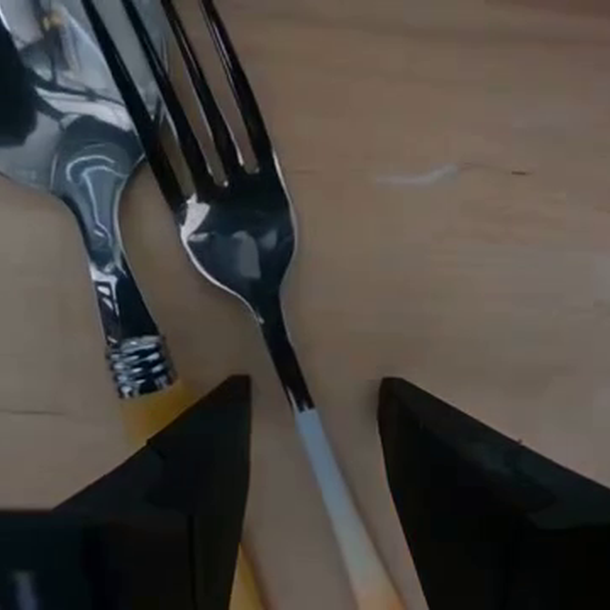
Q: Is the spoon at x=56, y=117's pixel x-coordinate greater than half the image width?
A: no
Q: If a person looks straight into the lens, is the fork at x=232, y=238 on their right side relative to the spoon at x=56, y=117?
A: no
